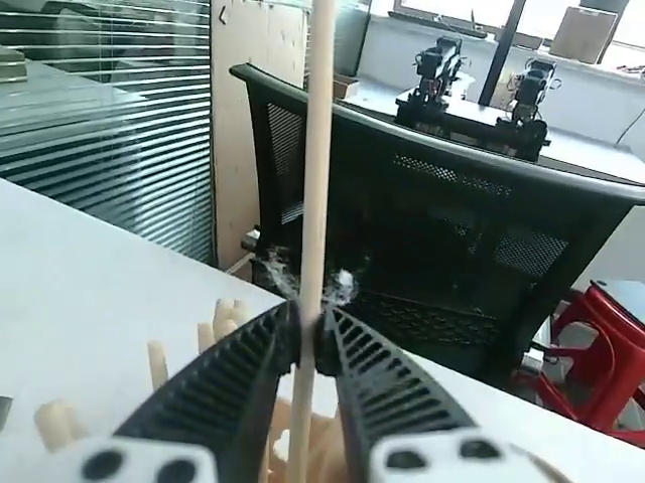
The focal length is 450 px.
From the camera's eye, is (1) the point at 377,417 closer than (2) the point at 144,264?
Yes

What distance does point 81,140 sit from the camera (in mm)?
891

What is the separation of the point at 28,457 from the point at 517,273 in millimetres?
500

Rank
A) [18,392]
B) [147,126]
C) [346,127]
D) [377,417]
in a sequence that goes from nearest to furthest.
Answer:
[377,417], [18,392], [346,127], [147,126]

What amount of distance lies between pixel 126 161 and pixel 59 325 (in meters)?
0.664

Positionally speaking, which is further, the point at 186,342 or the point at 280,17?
the point at 280,17

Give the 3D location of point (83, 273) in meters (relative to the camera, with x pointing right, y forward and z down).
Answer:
(-0.259, 0.475, 0.033)

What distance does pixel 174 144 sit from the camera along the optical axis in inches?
42.54

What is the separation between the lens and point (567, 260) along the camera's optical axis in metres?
0.502

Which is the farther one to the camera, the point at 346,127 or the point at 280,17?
the point at 280,17

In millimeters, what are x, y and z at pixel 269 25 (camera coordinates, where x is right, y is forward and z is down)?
(-137, 1008, -479)

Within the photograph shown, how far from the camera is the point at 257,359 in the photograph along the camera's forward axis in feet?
0.347

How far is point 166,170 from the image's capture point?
42.77 inches

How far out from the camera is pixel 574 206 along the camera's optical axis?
441 mm

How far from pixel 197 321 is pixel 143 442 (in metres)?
0.386

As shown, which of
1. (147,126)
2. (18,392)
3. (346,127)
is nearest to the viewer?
(18,392)

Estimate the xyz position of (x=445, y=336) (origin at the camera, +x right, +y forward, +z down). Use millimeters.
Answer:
(161, 642, 134)

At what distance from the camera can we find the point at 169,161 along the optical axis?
1.083 m

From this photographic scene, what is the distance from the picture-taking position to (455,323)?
0.631 metres

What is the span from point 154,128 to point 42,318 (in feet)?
2.325

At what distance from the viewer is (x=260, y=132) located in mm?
584

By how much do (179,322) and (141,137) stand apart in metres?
0.692
